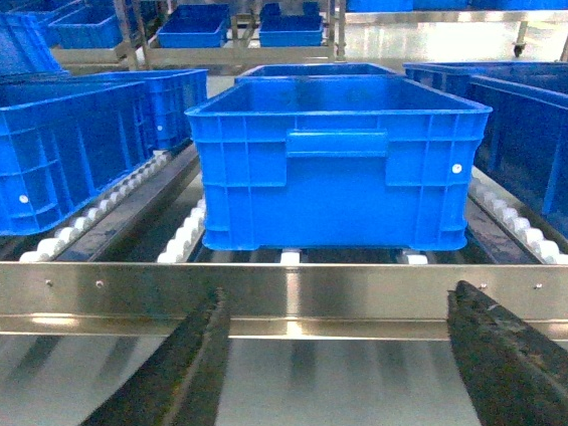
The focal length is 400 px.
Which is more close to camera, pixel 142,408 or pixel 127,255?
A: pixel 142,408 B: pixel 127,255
A
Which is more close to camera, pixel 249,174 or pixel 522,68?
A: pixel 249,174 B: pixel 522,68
A
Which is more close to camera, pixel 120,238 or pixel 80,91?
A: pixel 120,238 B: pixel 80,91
A
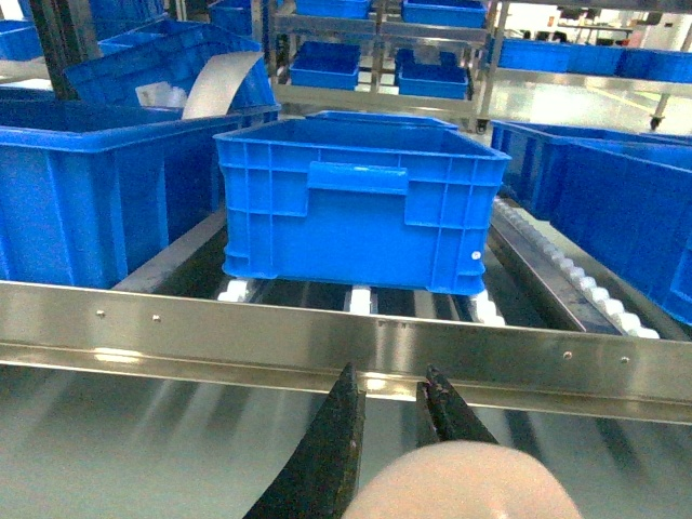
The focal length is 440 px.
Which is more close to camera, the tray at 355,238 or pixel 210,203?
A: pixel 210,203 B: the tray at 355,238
B
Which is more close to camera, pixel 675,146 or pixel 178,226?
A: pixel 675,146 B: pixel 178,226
B
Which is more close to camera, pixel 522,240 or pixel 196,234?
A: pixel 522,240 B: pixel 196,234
B
